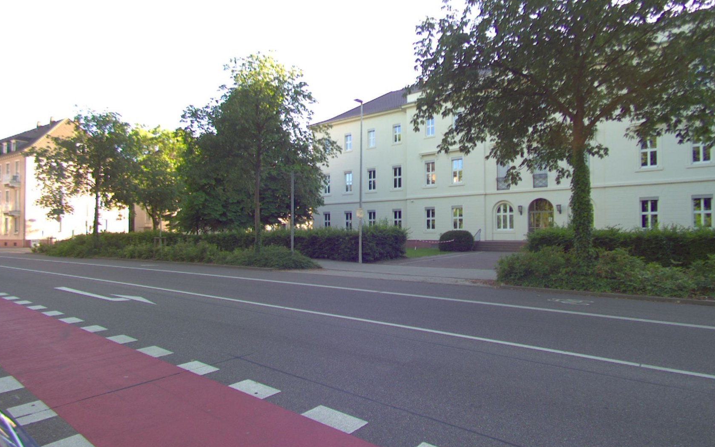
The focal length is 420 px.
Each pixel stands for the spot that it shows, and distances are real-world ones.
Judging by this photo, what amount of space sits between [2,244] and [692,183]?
234 ft

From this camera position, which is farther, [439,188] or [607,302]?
[439,188]

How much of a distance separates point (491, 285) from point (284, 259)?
9.34 metres

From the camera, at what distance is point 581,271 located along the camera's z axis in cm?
1167

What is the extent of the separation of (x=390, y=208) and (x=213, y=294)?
31.4 meters

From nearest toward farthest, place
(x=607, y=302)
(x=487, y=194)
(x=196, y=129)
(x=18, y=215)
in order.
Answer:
(x=607, y=302) < (x=196, y=129) < (x=487, y=194) < (x=18, y=215)

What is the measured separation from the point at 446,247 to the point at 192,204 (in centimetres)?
1924

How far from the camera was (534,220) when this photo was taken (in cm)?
3451

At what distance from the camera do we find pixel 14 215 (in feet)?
164

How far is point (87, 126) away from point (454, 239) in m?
26.6

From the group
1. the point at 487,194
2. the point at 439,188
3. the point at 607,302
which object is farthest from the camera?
the point at 439,188

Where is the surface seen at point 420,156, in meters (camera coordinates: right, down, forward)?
(5.70, -5.85, 38.21)

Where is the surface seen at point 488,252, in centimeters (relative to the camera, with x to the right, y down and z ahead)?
(951, 202, 3099)

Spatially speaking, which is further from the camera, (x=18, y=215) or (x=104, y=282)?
(x=18, y=215)

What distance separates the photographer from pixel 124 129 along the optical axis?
29.2 meters

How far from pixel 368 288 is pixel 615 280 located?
6.39 m

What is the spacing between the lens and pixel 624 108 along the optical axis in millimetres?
10565

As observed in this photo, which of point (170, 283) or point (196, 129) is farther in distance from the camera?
point (196, 129)

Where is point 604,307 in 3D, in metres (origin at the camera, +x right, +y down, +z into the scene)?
(5.15, 1.70, 8.97)

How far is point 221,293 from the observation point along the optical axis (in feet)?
34.2

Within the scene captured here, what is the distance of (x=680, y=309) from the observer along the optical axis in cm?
872

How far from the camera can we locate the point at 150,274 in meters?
15.9

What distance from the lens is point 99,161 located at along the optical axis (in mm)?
29646
